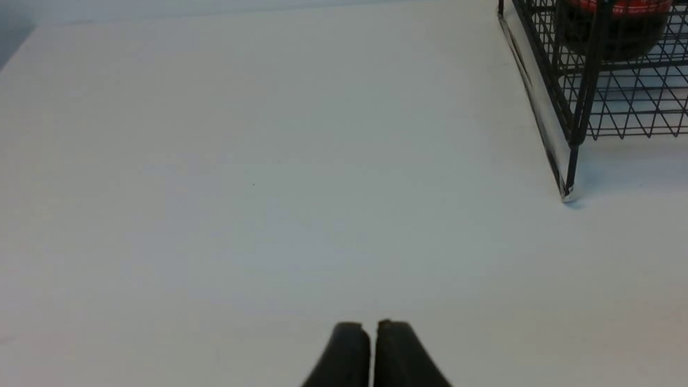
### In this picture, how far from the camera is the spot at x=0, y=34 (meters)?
0.607 m

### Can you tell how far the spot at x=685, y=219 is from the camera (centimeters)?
33.6 cm

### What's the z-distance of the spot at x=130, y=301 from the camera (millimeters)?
326 mm

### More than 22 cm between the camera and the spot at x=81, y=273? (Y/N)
Y

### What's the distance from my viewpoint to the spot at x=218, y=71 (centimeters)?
51.3 cm

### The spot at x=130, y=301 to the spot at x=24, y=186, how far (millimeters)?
138 mm

